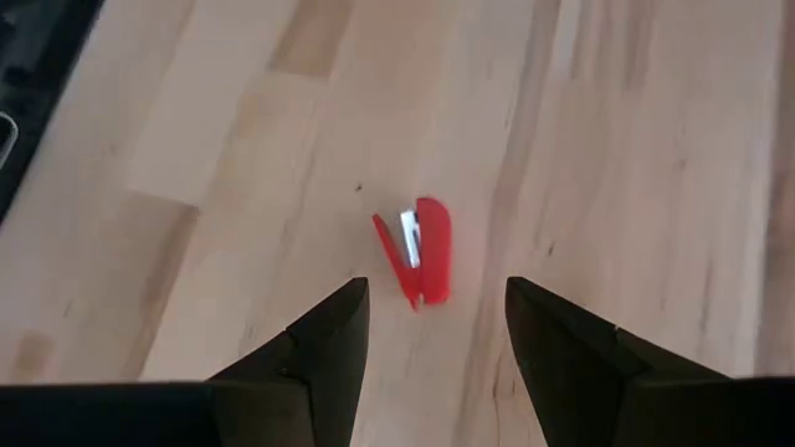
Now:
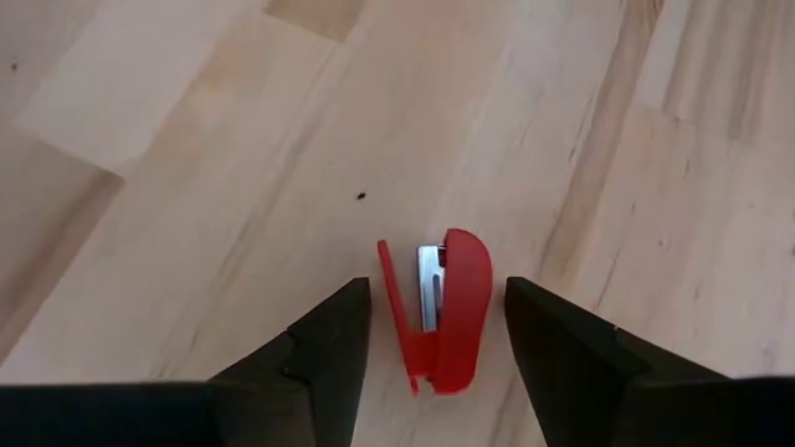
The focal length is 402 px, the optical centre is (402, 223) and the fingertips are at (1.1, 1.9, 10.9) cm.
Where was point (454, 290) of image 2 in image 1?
[427, 238]
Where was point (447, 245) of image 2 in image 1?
[418, 209]
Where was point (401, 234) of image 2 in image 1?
[389, 207]
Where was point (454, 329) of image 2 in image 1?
[430, 264]
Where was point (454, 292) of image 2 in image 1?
[427, 239]
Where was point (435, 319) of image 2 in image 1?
[418, 257]
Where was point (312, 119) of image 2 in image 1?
[314, 142]
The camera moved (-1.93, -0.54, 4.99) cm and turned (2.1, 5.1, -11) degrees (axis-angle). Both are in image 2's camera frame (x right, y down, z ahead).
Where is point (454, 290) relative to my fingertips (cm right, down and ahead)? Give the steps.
Same point in image 1: (427, 238)
Lens distortion: small
Corrected for the turn = (427, 238) rotated by (-2.1, -5.1, 11) degrees = (387, 254)
Parallax in x = 387 − 454 = -67 px
Pixels from centre = 387 − 402 = -15 px
Depth = (focal length × move right − pixels from centre × move ahead) ÷ parallax = (402 × (-1.93) − (-15) × 4.99) ÷ (-67) = (-775.86 − (-74.85)) ÷ (-67) = -701.01 ÷ (-67) = 10.5 cm
Right of the camera = (x − centre x) × depth ÷ focal length = (454 − 402) × 10.5 ÷ 402 = 1.4 cm
Down from the camera = (y − centre y) × depth ÷ focal length = (290 − 223) × 10.5 ÷ 402 = 1.8 cm
Offset = (right, down, depth) − fingertips = (1.4, 1.8, 10.5) − (1.1, 1.9, 10.9) = (0.3, -0.1, -0.4) cm
Would closing now pinch that exact spot? yes
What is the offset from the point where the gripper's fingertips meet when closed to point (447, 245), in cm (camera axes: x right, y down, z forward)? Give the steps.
Same point in image 1: (418, 209)
Lens distortion: small
Corrected for the turn = (418, 209) rotated by (-2.1, -5.1, 11) degrees = (383, 224)
Parallax in x = 383 − 447 = -64 px
Pixels from centre = 383 − 402 = -19 px
Depth = (focal length × move right − pixels from centre × move ahead) ÷ parallax = (402 × (-1.93) − (-19) × 4.99) ÷ (-64) = (-775.86 − (-94.81)) ÷ (-64) = -681.05 ÷ (-64) = 10.6 cm
Right of the camera = (x − centre x) × depth ÷ focal length = (447 − 402) × 10.6 ÷ 402 = 1.2 cm
Down from the camera = (y − centre y) × depth ÷ focal length = (245 − 223) × 10.6 ÷ 402 = 0.6 cm
Offset = (right, down, depth) − fingertips = (1.2, 0.6, 10.6) − (1.1, 1.9, 10.9) = (0.1, -1.3, -0.3) cm
Would closing now pinch that exact spot? maybe
